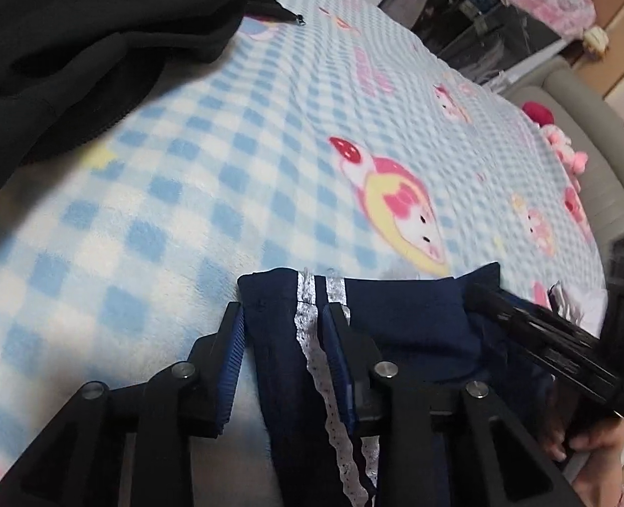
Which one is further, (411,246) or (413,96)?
(413,96)

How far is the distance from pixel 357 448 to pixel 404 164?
254 millimetres

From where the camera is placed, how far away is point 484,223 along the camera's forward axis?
339 mm

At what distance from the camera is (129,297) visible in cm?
8.5

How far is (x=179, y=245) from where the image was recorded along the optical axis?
105 mm

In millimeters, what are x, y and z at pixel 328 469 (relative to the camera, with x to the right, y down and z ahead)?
(8, 81, 94)

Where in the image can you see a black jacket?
(39, 31)

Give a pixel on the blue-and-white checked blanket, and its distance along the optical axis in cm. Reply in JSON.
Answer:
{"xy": [239, 140], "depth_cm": 16.0}

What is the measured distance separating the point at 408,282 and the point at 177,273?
11.3 centimetres

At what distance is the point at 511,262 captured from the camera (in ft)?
1.133

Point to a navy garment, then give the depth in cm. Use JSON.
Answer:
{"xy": [389, 315], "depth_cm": 14.4}

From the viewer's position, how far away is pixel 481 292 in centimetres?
17.9

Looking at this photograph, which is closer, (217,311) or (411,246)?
(217,311)

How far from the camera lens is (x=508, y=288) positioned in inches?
11.54

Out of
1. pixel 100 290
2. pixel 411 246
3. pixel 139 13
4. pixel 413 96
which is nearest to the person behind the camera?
pixel 100 290

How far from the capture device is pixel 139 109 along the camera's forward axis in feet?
0.459

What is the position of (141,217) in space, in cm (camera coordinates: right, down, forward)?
(-6.3, -1.3, 10.2)

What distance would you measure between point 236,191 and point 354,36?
583 millimetres

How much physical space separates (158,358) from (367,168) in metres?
0.205

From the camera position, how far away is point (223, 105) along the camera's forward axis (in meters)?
0.173
